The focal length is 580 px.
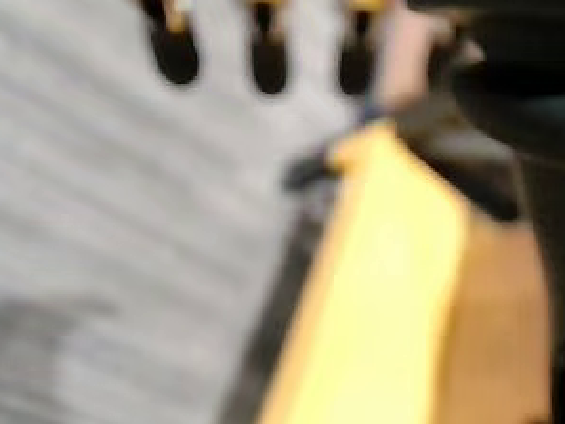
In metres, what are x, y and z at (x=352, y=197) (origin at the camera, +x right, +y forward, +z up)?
(0.078, 0.630, 0.015)

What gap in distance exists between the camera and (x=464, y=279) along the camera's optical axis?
2.114 feet

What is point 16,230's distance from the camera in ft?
1.960

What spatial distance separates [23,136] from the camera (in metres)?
0.622

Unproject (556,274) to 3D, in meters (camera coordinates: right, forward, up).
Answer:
(0.031, 0.065, -0.007)

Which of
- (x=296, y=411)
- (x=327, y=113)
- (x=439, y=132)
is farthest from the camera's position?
(x=327, y=113)

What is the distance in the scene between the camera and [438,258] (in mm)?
643

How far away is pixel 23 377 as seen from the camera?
571mm

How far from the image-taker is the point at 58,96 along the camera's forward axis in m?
0.654

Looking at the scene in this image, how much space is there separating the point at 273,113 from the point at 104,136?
26.1 cm

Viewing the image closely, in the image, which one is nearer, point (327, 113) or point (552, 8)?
point (552, 8)

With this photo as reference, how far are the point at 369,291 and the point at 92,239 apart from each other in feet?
0.997

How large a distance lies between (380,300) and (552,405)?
520 mm

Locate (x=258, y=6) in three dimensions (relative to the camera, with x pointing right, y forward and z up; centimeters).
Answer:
(-0.6, 15.3, 5.4)

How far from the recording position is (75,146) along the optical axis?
2.138 ft

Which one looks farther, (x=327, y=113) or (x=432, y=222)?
(x=327, y=113)

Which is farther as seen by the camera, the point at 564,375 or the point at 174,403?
the point at 174,403

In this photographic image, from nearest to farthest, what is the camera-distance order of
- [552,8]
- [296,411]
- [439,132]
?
[552,8] < [296,411] < [439,132]

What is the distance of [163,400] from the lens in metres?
0.647

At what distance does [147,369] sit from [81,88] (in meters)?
0.325

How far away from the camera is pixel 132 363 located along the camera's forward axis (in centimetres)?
63.7

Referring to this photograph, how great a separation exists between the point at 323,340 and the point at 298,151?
37.3 cm

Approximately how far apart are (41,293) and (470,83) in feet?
1.972
